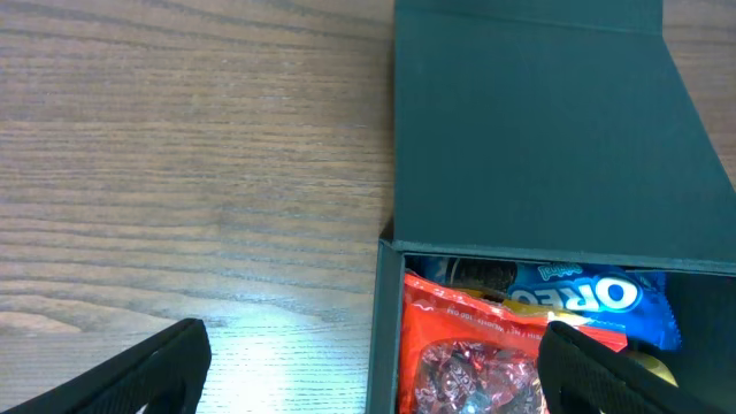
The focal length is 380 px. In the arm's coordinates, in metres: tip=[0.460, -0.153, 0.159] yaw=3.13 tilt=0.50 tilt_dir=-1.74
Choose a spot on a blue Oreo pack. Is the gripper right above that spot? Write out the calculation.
Blue Oreo pack: pixel (616, 297)
Where the gripper would land: (348, 265)
Offset right in the image ≈ 0.166 m
Offset up in the image ≈ -0.015 m
Image right, in the arm's axes = (cos(yaw), sin(yaw)) = (cos(3.13), sin(3.13)) = (-1.000, 0.012)
Image up, in the arm's axes = (-sin(yaw), cos(yaw)) = (-0.012, -1.000)
Move = offset right × image right + offset up × image up = 0.166 × (-1.000, 0.012) + (-0.015) × (-0.012, -1.000) = (-0.166, 0.017) m
Goal = tip + move = (0.460, -0.153) + (-0.166, 0.017) = (0.294, -0.136) m
Distance to move = √((-0.166)² + 0.017²) = 0.167 m
Lined up (within 0.02 m)? 0.167 ≥ 0.02, so no
